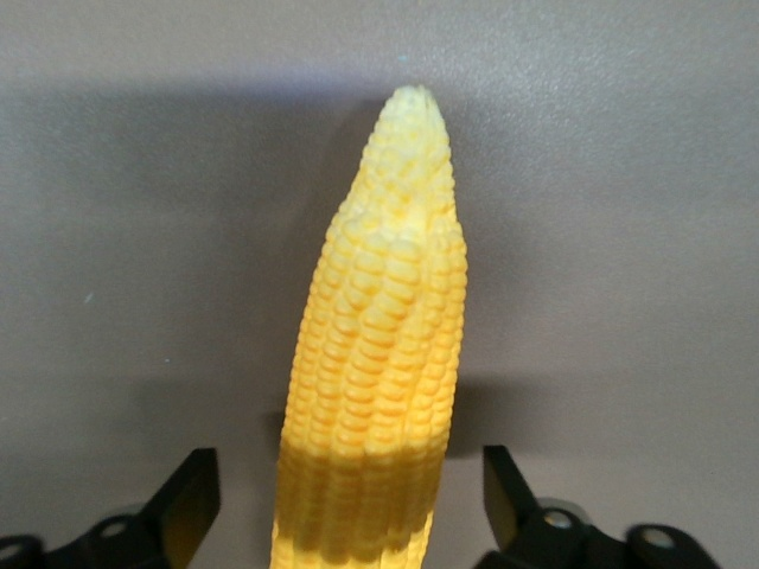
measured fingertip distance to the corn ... 8.0 cm
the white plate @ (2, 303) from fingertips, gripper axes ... not visible
